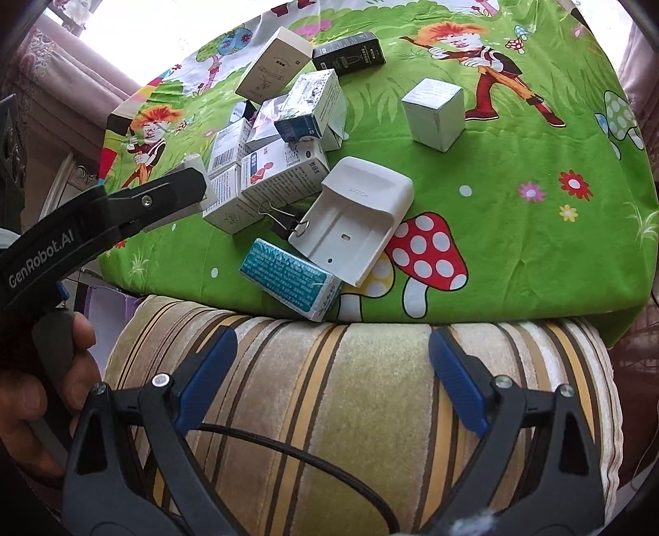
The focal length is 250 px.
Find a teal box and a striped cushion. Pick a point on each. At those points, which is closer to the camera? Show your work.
Teal box: at (289, 279), depth ~ 16.1 cm
Striped cushion: at (329, 413), depth ~ 10.4 cm
Depths: 10.4 < 16.1
Closer to the camera: striped cushion
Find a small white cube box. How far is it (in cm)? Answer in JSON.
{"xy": [431, 113], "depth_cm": 14.7}
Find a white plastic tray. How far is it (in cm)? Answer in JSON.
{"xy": [354, 222], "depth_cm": 18.5}
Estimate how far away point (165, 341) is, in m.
0.160
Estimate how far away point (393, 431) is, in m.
0.090
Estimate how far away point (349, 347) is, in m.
0.135
